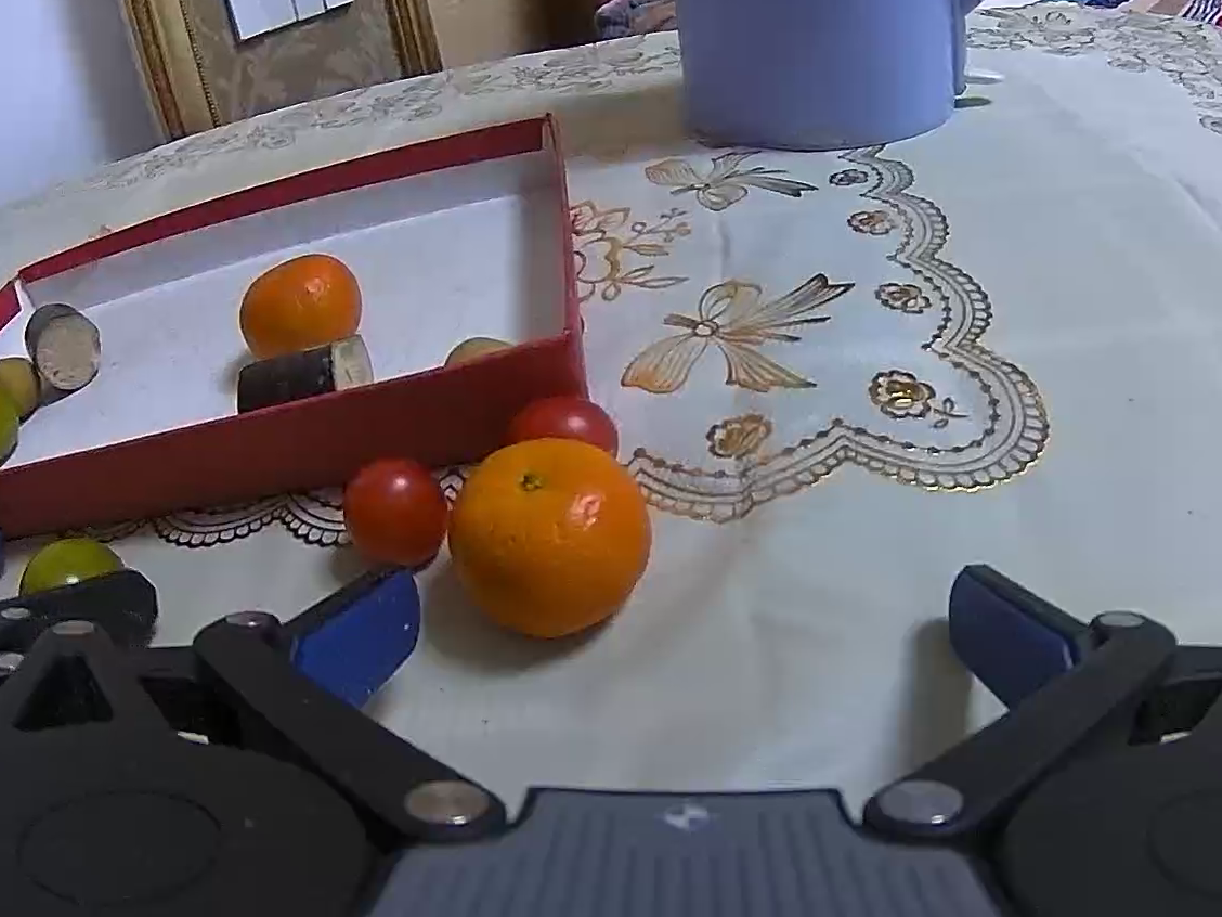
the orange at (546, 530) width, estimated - 42 mm.
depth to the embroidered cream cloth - 225 mm.
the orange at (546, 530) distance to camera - 155 mm.
